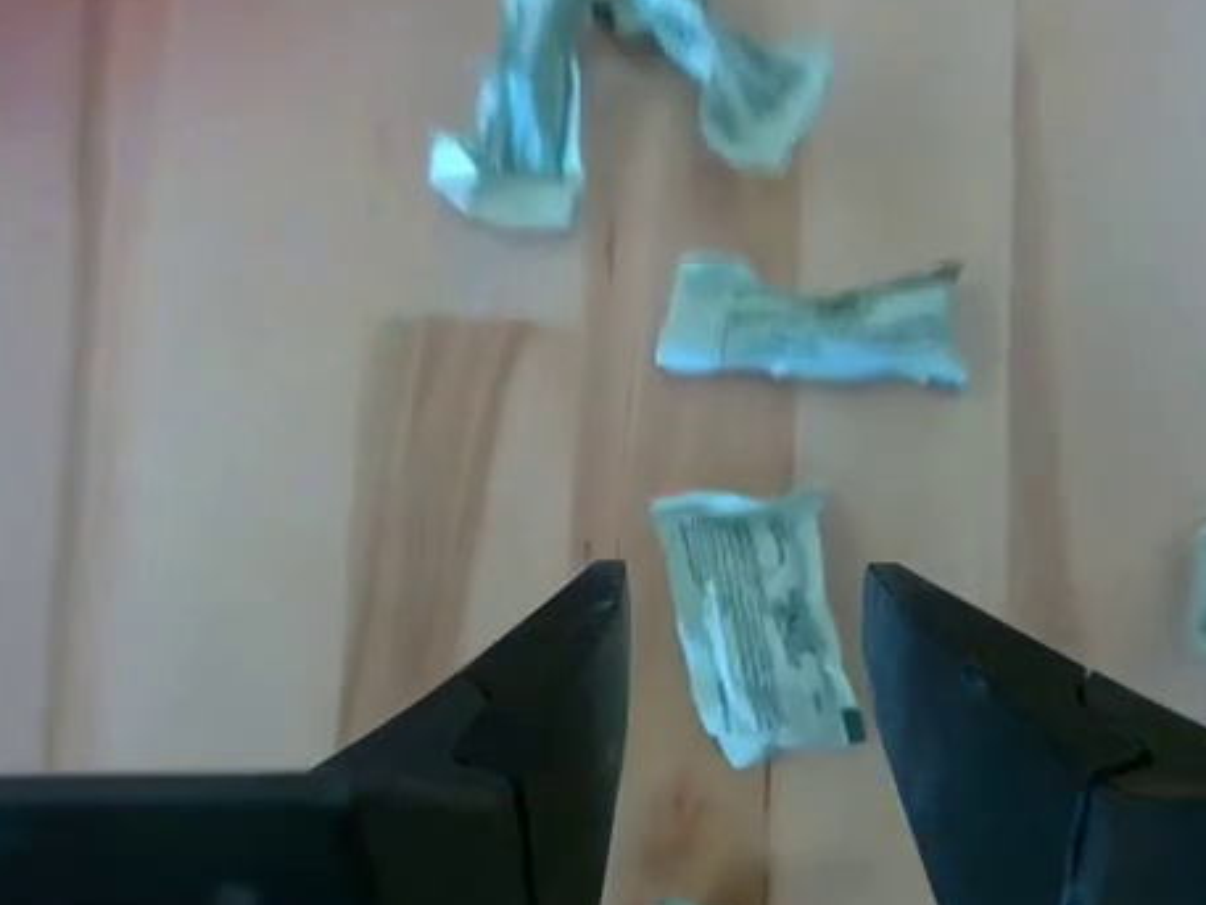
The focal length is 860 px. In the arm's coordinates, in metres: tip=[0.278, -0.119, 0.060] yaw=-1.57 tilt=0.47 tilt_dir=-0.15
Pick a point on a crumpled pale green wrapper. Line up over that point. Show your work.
Crumpled pale green wrapper: pixel (750, 618)
Going straight down, the gripper lands at: (704, 584)
Offset right in the image ≈ 0.009 m
Offset up in the image ≈ -0.007 m
Image right, in the arm's axes = (cos(yaw), sin(yaw)) = (cos(-1.57), sin(-1.57)) = (0.001, -1.000)
Image up, in the arm's axes = (-sin(yaw), cos(yaw)) = (1.000, 0.001)
Move = offset right * image right + offset up * image up = 0.009 * (0.001, -1.000) + (-0.007) * (1.000, 0.001) = (-0.007, -0.009) m
Goal = tip + move = (0.278, -0.119) + (-0.007, -0.009) = (0.271, -0.128) m
Distance to move = sqrt((-0.007)^2 + (-0.009)^2) = 0.011 m
Lined up to begin with (within 0.02 m)? 0.011 < 0.02, so yes
